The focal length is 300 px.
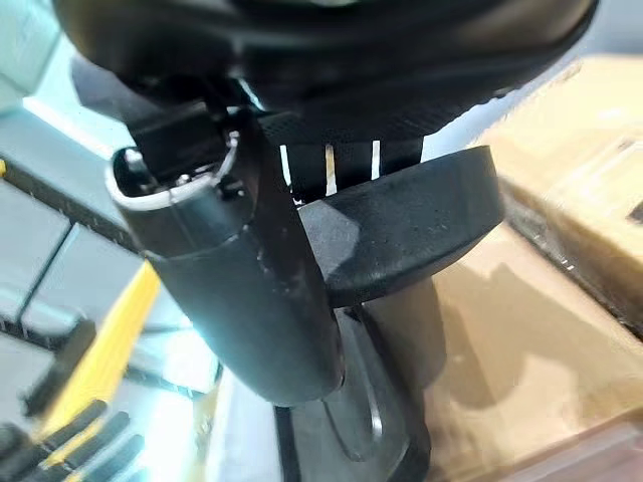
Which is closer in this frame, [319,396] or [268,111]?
[268,111]

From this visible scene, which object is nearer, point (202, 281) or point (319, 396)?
point (202, 281)

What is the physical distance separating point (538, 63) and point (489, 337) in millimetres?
224

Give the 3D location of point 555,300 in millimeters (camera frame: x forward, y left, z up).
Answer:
(222, -172, -36)

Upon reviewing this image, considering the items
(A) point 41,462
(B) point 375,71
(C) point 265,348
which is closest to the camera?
(B) point 375,71

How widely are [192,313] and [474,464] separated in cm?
21.4

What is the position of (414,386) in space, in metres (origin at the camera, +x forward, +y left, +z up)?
(0.251, -0.078, -0.112)

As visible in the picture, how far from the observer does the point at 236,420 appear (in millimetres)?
331

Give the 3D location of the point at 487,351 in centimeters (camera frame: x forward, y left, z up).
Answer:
(22.5, -12.5, -7.5)

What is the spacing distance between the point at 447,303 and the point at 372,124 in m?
0.24

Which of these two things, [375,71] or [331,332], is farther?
[331,332]

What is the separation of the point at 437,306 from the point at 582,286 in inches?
4.16

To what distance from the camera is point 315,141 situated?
0.08 m

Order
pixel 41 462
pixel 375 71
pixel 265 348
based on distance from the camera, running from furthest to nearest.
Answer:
1. pixel 41 462
2. pixel 265 348
3. pixel 375 71

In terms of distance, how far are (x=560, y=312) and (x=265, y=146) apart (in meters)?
0.24

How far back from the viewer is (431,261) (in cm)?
8.7

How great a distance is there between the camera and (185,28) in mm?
43

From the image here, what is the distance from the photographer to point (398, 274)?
0.09 metres

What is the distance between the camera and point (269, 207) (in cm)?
6.3

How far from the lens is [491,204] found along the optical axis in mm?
94

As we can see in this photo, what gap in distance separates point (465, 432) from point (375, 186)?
19.9 centimetres

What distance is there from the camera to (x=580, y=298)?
0.21 meters

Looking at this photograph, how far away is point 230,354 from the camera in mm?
78
